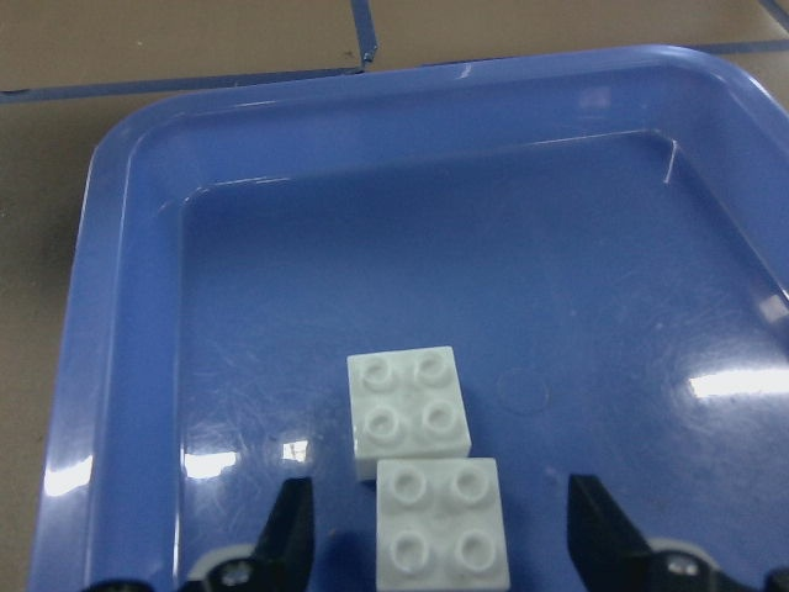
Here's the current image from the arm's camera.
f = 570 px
Quick one: gripper-relative move to the tray @ (568, 218), all three components?

Right: 57mm, up: 80mm, forward: 81mm

How far apart are the fingertips and the block @ (439, 537)?

Approximately 17mm

